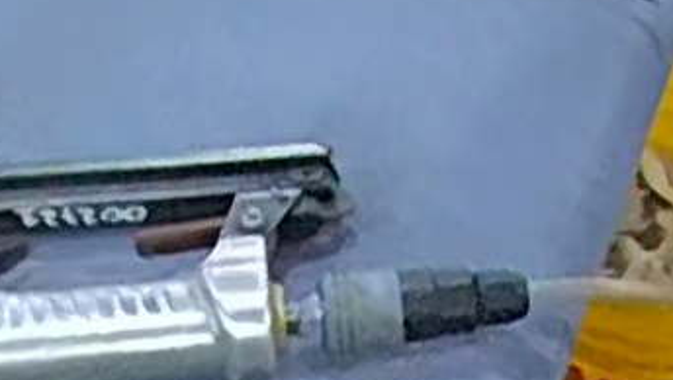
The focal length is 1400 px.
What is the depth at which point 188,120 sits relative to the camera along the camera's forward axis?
1.909ft

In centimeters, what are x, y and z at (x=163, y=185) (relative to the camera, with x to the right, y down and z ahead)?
(-6.5, -0.2, 53.2)

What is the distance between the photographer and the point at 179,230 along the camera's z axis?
526 millimetres

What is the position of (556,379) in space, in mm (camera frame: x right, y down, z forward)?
(78, 67, 494)

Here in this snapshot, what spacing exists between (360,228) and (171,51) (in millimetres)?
143

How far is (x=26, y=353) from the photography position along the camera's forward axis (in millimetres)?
465

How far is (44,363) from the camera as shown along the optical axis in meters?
0.466

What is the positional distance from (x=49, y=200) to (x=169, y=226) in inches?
1.81

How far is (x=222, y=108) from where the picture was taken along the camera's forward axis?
1.923ft

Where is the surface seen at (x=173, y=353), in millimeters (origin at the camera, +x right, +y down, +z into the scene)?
(-53, 53, 468)

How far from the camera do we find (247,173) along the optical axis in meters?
0.529

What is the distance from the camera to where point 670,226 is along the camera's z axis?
1.188 meters

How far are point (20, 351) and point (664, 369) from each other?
69.4 cm

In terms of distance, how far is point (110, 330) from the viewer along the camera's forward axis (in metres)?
0.469

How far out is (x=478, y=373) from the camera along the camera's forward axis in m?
0.481
